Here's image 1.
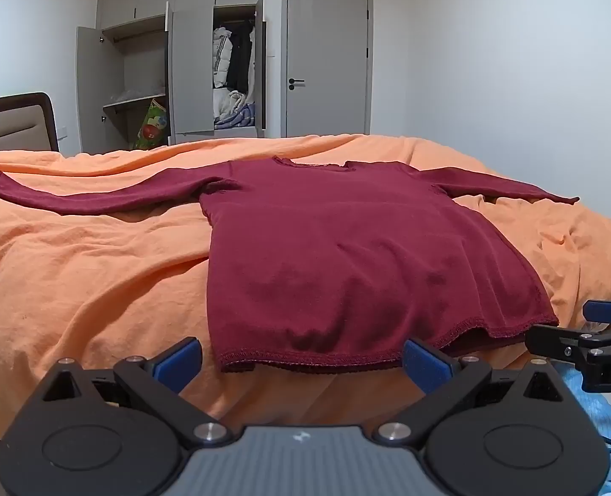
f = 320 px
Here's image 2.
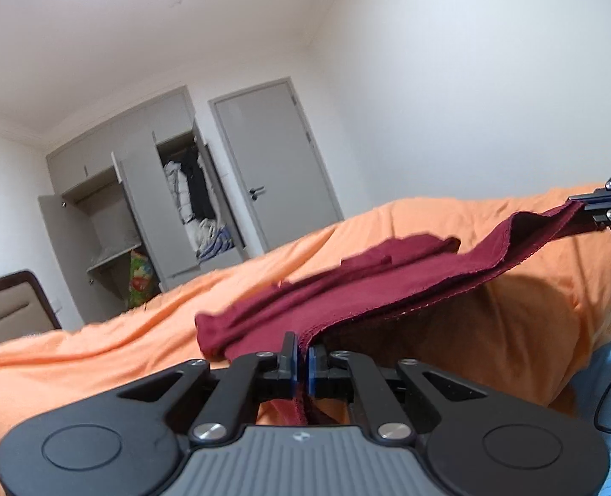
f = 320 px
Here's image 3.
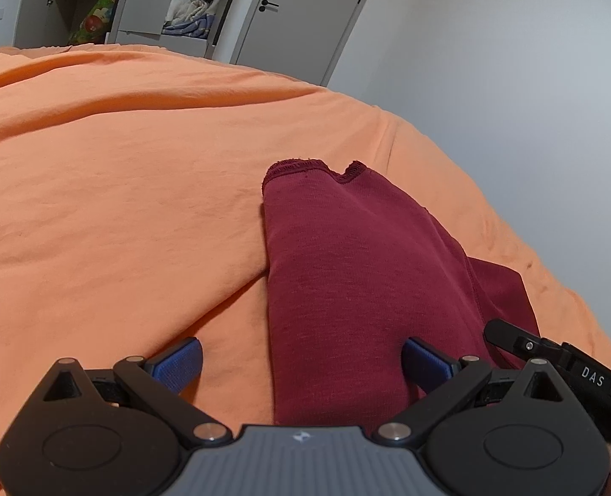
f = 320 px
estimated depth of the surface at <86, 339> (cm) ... 12.3
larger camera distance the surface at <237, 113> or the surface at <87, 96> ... surface at <237, 113>
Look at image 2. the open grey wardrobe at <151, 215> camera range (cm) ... 282.6
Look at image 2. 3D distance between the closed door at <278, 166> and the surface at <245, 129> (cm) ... 50.4
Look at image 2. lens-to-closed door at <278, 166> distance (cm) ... 309.3
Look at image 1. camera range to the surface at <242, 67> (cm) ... 266.2
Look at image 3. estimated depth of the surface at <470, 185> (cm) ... 61.1
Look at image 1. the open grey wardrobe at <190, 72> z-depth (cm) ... 251.2
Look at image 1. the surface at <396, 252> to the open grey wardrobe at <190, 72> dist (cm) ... 307.9
